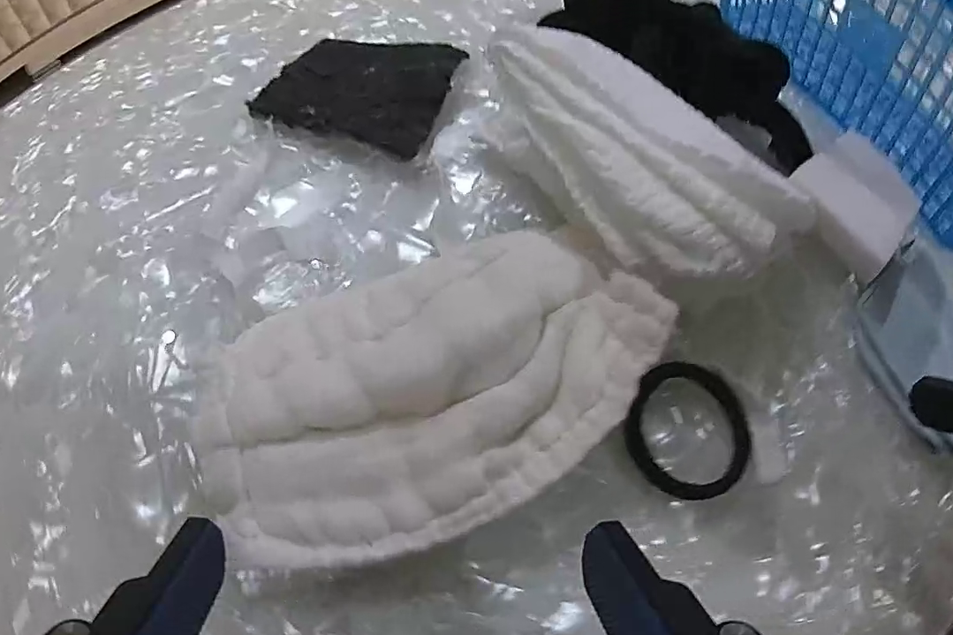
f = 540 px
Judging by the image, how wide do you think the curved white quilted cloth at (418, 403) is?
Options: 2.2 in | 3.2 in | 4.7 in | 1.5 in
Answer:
3.2 in
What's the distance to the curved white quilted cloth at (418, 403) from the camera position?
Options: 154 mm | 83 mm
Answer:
154 mm
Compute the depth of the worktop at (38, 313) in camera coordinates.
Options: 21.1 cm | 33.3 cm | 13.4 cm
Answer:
21.1 cm
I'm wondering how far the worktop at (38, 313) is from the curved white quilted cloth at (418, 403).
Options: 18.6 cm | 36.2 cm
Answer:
18.6 cm
